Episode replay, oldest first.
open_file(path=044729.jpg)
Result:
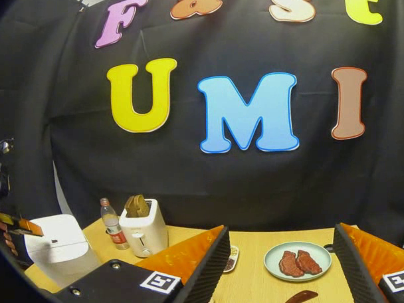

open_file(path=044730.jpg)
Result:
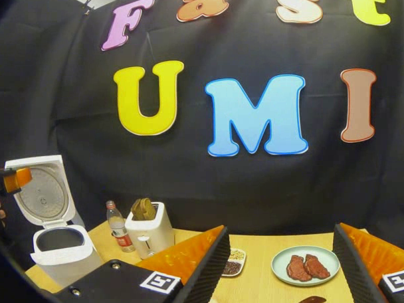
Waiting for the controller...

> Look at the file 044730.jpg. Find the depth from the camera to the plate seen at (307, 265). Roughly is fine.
It's about 451 millimeters away.
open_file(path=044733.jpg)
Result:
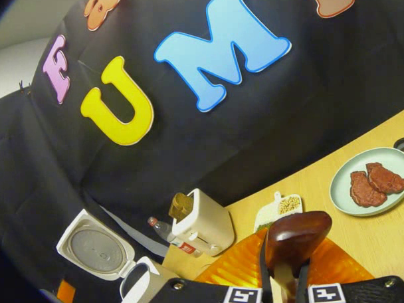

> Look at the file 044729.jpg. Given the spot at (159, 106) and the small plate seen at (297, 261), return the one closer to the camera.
It looks like the small plate seen at (297, 261) is nearer.
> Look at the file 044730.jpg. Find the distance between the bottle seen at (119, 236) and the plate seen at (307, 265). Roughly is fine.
Straight line: 601 millimeters.
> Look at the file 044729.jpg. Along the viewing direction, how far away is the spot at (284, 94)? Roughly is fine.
Estimated at 670 millimeters.
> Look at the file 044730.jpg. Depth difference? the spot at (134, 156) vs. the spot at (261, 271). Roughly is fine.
By about 354 millimeters.
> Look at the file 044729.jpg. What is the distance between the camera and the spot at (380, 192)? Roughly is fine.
I'd estimate 594 millimeters.
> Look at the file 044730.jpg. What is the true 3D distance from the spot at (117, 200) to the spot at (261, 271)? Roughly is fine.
About 691 millimeters apart.
